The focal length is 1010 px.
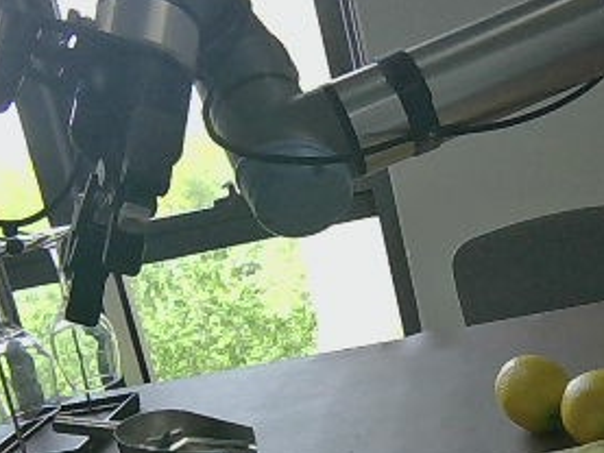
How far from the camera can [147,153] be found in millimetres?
635

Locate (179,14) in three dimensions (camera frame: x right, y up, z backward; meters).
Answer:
(-0.073, 0.127, -0.634)

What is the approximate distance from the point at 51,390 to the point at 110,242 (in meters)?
0.604

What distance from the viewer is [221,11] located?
0.666m

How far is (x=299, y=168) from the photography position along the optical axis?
0.678m

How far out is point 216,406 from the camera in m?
1.082

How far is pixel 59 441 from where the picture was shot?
3.466 ft

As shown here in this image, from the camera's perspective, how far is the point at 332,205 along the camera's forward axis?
699 millimetres

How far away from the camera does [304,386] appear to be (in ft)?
3.542

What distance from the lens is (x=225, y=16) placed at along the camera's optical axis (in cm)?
67.3

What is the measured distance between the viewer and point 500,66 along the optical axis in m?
0.648

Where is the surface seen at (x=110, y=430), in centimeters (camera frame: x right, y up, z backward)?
(-20.1, -21.4, -106.5)

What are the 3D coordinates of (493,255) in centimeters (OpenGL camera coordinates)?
(34.4, -5.2, -180.5)
